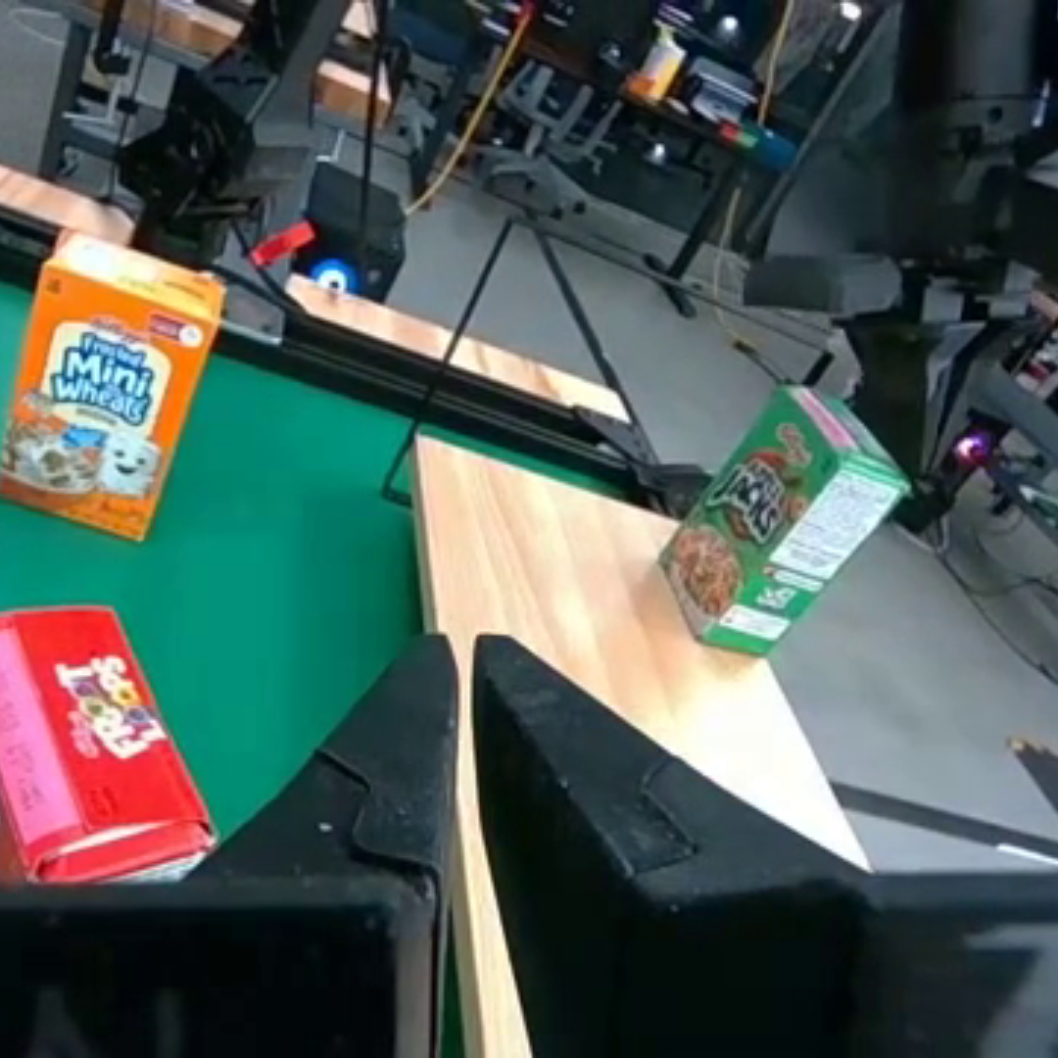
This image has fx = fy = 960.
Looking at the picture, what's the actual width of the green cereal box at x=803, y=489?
Roughly 7.8 centimeters
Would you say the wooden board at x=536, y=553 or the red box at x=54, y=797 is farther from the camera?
The wooden board
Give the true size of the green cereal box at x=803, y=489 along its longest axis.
Roughly 12.6 centimeters
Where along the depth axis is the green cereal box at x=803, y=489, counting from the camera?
Roughly 44.8 centimeters
